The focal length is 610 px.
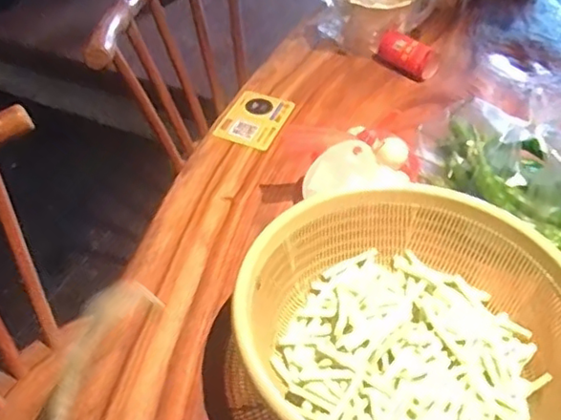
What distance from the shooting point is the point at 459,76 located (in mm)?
1035

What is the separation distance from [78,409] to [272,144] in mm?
473

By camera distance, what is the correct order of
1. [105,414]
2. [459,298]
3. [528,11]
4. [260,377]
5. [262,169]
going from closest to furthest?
[260,377], [105,414], [459,298], [262,169], [528,11]

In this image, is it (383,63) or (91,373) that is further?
(383,63)

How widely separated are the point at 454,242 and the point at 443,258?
2.2 centimetres

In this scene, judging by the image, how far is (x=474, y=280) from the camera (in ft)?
2.331

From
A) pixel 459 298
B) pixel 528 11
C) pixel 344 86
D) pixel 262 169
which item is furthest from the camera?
pixel 528 11

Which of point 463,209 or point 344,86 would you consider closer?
point 463,209

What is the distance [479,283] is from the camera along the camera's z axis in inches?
27.83

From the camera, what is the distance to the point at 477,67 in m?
1.065

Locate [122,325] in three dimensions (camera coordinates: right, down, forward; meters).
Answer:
(-0.181, 0.131, 0.670)

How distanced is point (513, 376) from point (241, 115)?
54.4cm

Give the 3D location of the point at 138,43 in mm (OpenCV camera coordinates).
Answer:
(-288, -333, 1192)

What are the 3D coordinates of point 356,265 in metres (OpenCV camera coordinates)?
(0.083, 0.064, 0.701)

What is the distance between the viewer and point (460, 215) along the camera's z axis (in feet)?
2.230

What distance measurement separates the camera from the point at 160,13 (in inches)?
46.44

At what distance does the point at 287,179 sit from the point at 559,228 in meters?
0.340

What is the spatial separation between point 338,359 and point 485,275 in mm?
213

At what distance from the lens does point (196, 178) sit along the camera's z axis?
2.761ft

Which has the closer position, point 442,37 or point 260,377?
point 260,377

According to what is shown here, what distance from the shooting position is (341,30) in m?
1.067

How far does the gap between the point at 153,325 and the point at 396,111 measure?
528 millimetres

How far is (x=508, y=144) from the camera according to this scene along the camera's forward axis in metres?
0.750
